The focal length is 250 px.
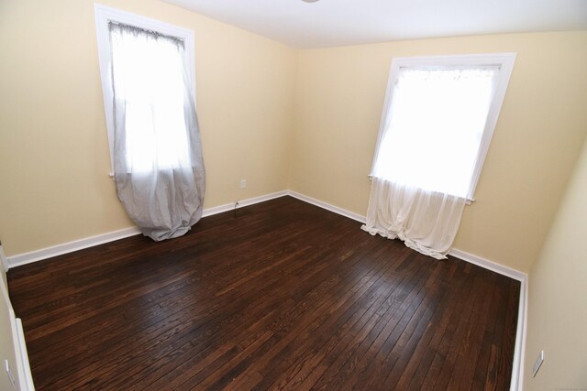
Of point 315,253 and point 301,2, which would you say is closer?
point 301,2

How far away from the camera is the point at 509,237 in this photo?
2.52 metres

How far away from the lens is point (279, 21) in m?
2.56

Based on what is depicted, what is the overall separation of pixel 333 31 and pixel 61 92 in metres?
2.56

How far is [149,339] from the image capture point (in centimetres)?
160

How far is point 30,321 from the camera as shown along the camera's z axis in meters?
1.63

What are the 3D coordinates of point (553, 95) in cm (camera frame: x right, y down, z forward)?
(220, -85, 213)

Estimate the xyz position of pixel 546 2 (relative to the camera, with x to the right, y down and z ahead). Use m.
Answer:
(1.61, -1.23, 1.60)

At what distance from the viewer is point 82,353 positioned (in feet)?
4.82

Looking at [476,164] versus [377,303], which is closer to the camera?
[377,303]

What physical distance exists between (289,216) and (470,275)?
218cm

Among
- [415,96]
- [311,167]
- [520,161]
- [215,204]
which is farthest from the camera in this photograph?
[311,167]

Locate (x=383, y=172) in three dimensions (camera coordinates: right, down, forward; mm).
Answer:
(1140, -289, 3178)

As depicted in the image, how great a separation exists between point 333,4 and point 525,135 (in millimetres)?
2064

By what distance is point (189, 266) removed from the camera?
7.64 ft

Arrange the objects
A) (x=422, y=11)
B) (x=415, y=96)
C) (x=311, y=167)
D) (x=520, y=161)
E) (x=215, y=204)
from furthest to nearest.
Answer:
(x=311, y=167) > (x=215, y=204) > (x=415, y=96) > (x=520, y=161) > (x=422, y=11)

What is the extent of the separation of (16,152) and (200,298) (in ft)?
5.95

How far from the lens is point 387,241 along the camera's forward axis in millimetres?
3096

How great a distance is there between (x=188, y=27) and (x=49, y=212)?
7.13 ft

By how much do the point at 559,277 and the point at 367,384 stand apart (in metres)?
1.29

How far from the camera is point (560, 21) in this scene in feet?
6.07

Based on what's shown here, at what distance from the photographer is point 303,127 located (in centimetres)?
400

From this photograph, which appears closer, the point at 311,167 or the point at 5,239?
the point at 5,239
